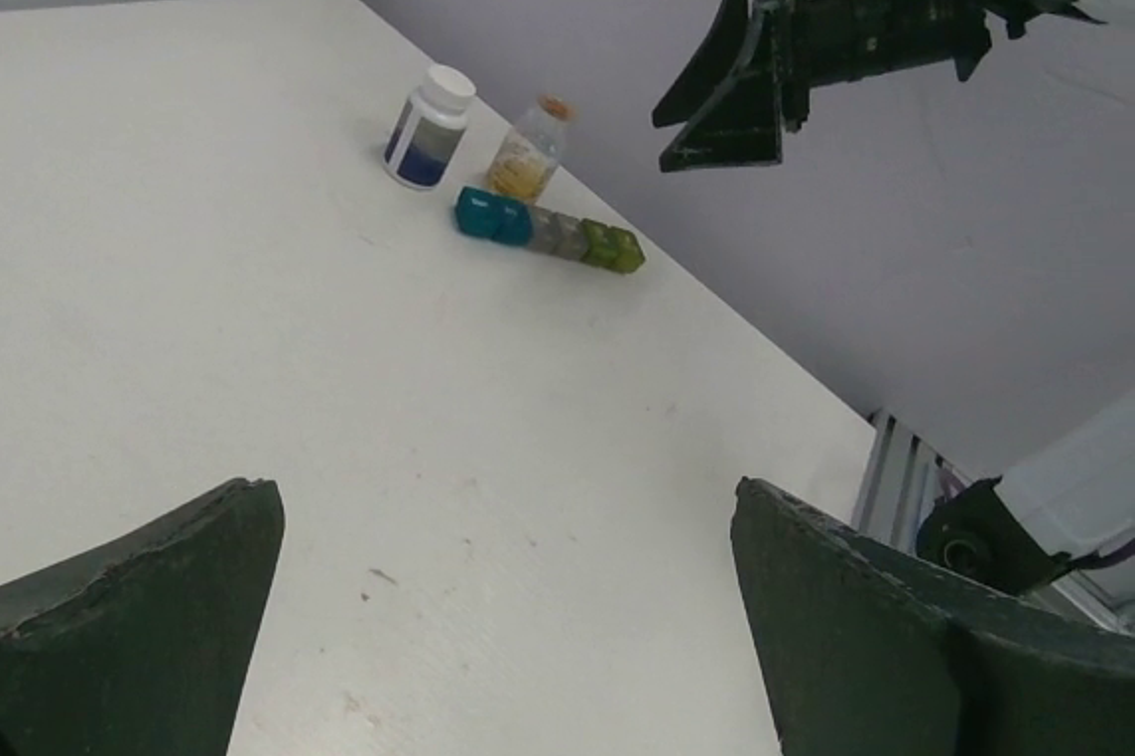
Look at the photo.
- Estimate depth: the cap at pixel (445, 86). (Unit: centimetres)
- 57.4 cm
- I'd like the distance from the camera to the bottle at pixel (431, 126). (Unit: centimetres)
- 58.8 cm
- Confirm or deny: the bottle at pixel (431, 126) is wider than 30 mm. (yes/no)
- Yes
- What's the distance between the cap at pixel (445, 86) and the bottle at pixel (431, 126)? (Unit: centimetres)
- 3.0 cm
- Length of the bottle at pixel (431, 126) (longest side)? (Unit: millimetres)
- 91 mm
